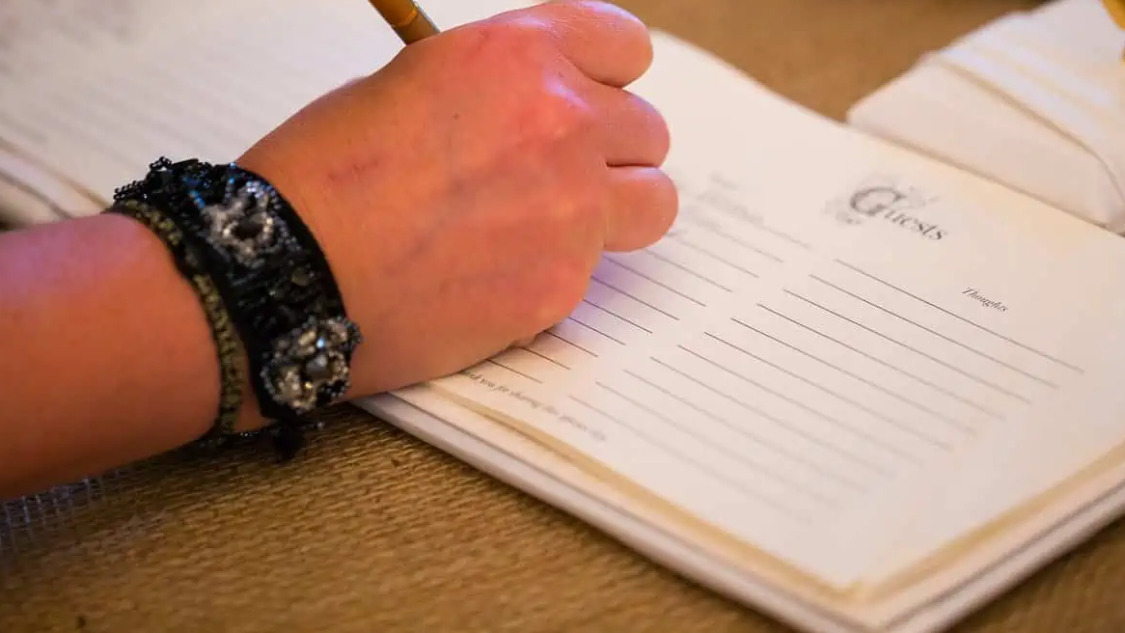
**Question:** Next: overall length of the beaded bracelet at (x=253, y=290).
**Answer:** 63 mm

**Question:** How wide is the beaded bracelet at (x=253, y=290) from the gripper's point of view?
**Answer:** 28 mm

